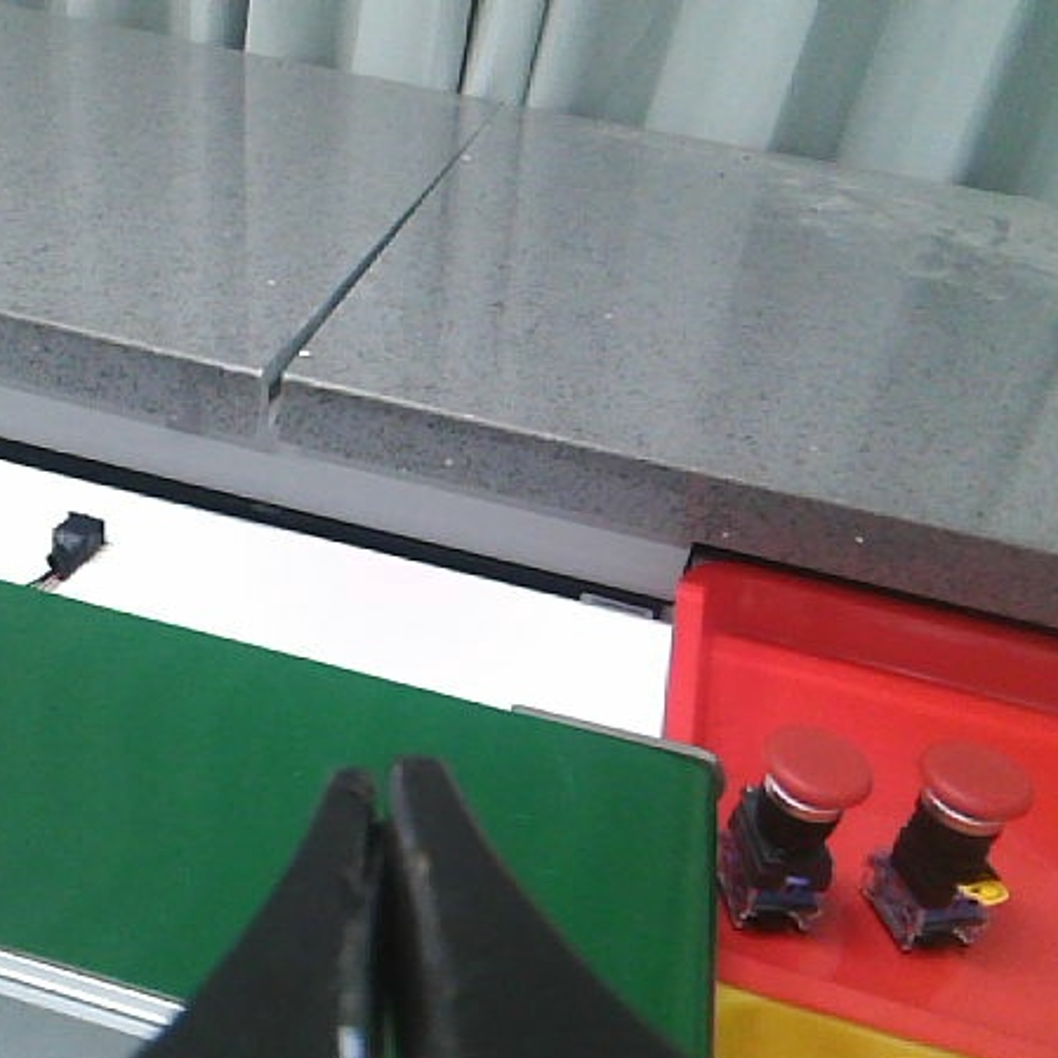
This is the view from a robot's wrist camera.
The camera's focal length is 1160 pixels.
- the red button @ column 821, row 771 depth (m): 0.407
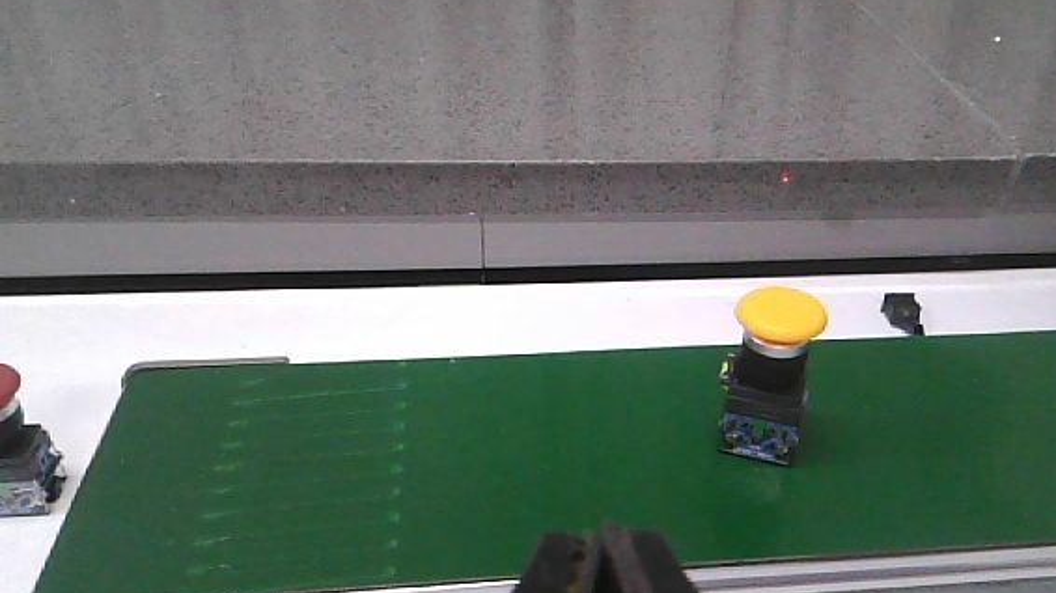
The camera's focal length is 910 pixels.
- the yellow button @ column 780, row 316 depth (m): 0.390
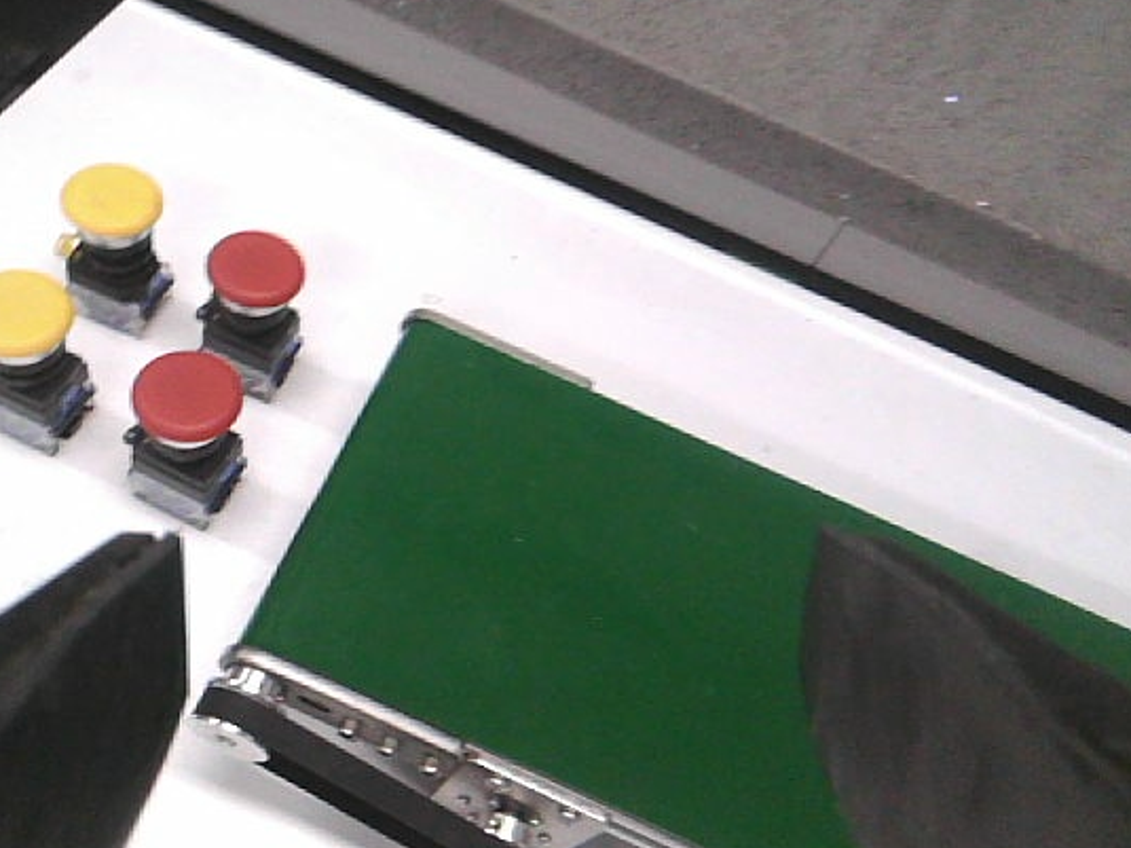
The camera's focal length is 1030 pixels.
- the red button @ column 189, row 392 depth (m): 0.366
